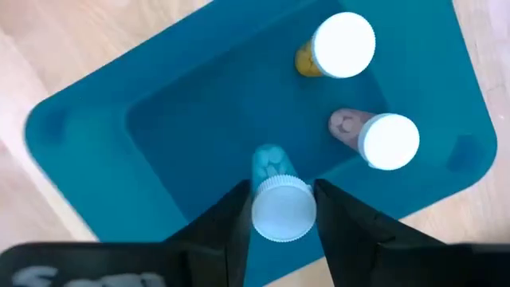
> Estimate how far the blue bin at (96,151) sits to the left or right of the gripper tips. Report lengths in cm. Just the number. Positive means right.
-9.9
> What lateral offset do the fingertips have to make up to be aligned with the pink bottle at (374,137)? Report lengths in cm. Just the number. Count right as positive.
4.3
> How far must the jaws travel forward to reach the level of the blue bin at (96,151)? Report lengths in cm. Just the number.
3.6
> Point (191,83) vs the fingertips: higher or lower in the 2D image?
higher
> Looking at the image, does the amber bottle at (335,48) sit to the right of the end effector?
yes
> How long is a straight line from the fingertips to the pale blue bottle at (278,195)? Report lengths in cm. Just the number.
1.0
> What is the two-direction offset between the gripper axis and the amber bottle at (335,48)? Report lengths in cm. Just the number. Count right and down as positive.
2.2, -5.6
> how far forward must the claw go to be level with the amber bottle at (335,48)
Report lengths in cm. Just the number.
1.8
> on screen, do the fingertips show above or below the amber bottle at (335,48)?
below
